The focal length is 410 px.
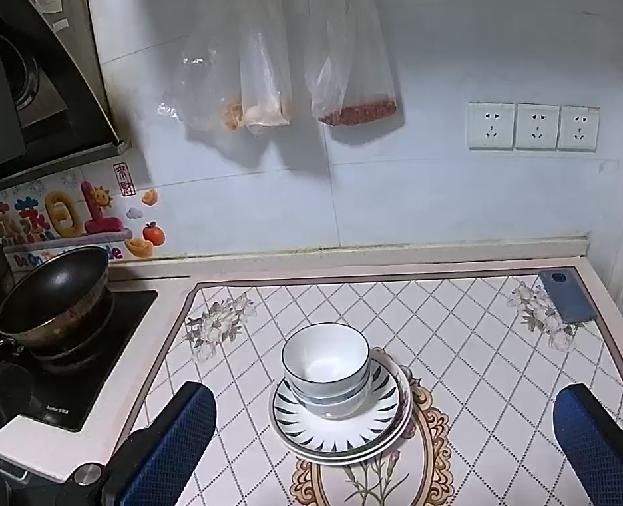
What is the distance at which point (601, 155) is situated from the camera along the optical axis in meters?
0.672

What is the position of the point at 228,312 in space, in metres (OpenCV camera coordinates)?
(-0.176, 0.123, 0.852)

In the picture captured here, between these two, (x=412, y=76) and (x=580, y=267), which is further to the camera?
(x=580, y=267)

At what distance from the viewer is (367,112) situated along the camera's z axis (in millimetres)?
698

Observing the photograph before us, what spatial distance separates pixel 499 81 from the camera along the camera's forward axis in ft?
2.112

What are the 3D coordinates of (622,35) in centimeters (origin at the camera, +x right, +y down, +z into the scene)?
(55.3, -42.4, 52.7)

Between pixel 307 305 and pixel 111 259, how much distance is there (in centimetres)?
59.5

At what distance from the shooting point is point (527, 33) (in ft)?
1.904

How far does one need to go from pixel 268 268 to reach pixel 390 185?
0.336 metres

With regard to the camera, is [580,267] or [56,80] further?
[580,267]

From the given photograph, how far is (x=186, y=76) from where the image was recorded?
0.662m

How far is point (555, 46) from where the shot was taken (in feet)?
1.898

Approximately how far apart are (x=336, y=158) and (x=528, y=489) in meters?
0.659

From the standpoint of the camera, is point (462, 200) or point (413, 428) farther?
point (462, 200)

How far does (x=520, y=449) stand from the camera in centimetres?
47.2

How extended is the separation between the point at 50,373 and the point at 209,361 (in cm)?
41.2

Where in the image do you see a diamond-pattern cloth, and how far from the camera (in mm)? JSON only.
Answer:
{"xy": [486, 348], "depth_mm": 643}

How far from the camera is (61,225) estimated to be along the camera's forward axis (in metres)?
1.006
